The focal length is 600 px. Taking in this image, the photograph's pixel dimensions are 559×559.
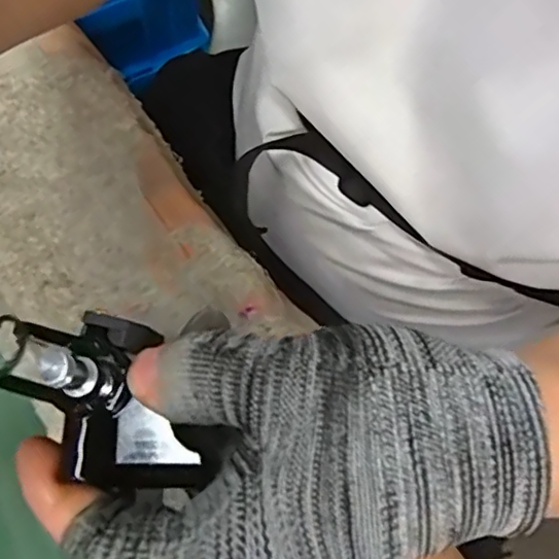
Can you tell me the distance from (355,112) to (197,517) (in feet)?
0.571

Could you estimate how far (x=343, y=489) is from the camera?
15.6 cm

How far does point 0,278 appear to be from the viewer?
0.914ft

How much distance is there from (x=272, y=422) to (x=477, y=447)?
52 millimetres

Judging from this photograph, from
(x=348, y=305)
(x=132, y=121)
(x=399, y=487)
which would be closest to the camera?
(x=399, y=487)

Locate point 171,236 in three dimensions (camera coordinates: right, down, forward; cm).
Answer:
(-5.4, -2.2, 28.8)

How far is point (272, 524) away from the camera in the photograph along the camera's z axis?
0.160 m

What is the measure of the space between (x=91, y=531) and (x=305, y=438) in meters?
0.067

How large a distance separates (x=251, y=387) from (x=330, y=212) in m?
0.166

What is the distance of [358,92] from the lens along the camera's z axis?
9.90 inches

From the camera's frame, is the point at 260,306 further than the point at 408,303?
No

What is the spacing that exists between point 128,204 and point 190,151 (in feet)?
0.776

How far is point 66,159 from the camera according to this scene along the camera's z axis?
30.1cm

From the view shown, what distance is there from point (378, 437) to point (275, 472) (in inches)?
1.12

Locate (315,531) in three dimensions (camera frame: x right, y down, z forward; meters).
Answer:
(0.008, 0.061, 0.157)

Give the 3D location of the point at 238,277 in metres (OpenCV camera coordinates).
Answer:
(-0.020, -0.002, 0.282)

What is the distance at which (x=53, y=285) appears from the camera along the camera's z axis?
279mm

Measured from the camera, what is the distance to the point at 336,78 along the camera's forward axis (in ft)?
0.836

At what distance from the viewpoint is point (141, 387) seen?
7.49 inches

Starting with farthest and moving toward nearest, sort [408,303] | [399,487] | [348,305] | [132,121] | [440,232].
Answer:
[348,305] > [408,303] > [132,121] > [440,232] > [399,487]

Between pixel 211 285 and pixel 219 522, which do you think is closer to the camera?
pixel 219 522

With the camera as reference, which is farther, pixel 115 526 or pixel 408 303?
pixel 408 303

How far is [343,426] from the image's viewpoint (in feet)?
0.523
